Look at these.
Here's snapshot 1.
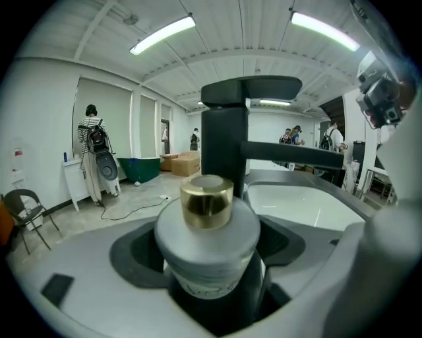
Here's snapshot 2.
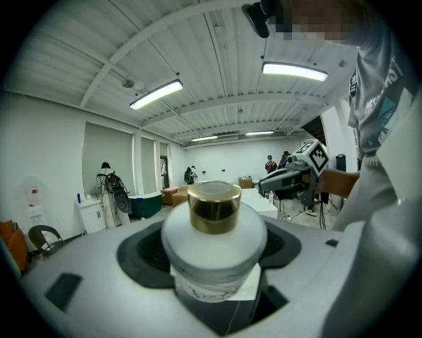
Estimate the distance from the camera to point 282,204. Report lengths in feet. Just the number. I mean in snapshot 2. 8.3
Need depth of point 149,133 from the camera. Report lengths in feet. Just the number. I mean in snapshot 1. 9.4
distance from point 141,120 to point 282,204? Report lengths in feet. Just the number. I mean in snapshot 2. 16.4
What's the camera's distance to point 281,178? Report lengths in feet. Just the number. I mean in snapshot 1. 1.2
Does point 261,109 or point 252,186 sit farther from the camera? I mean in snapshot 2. point 252,186
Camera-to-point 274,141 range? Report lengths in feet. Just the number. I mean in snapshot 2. 14.6
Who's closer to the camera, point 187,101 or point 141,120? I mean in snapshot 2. point 187,101
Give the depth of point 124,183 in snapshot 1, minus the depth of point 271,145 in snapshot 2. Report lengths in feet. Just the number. -8.3
